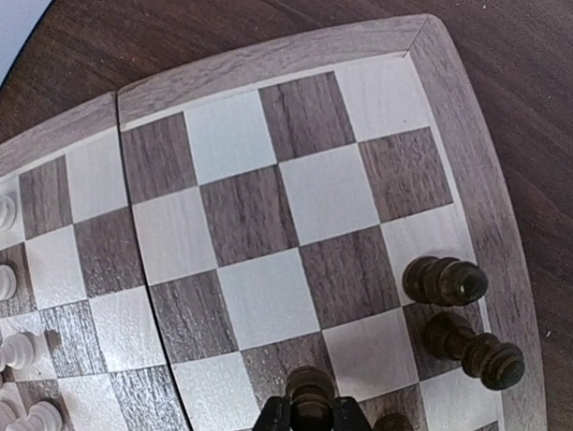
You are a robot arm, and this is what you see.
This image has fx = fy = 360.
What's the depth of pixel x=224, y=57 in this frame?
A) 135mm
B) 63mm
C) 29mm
A
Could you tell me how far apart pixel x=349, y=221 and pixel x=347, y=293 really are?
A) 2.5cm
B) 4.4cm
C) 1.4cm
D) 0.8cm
A
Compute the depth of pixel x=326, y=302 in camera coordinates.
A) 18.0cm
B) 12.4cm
B
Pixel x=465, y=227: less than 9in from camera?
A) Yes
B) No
A
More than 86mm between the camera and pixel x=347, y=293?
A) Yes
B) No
A
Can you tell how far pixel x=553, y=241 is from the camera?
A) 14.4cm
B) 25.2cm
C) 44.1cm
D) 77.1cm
A
